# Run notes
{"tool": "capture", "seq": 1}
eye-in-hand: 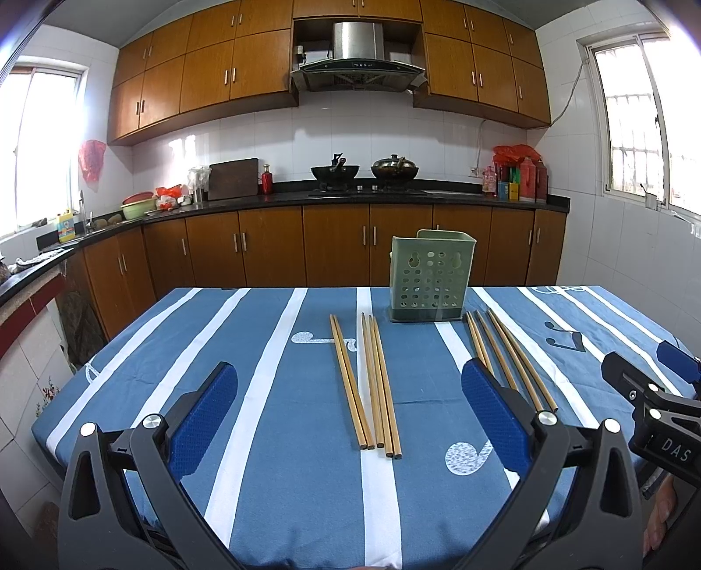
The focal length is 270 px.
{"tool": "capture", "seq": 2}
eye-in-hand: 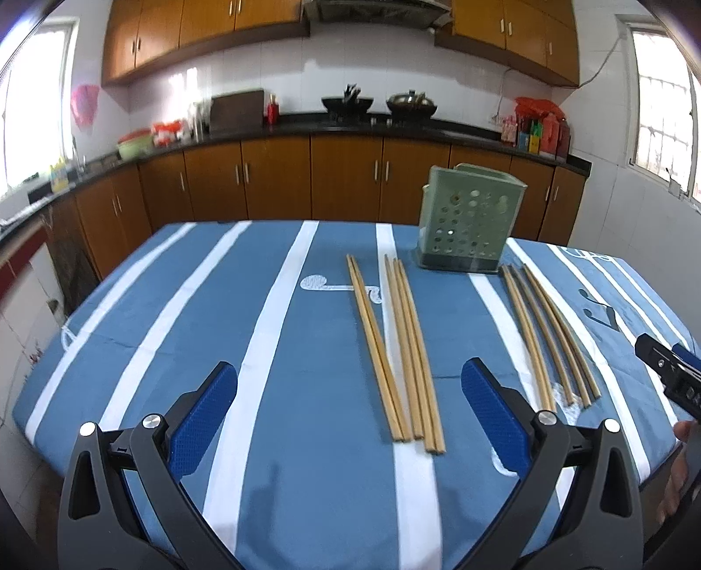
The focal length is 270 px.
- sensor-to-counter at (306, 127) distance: 51.2 in.
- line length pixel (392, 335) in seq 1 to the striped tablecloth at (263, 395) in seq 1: 8.5 in.
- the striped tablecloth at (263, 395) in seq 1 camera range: 11.4 in.
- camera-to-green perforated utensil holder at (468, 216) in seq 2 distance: 12.8 in.
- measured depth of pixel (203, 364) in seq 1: 13.1 in.
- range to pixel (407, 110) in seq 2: 53.5 in.
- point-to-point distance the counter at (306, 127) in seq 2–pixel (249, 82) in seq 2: 31.4 in.
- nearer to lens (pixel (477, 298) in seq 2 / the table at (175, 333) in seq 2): The table at (175, 333) in seq 2.
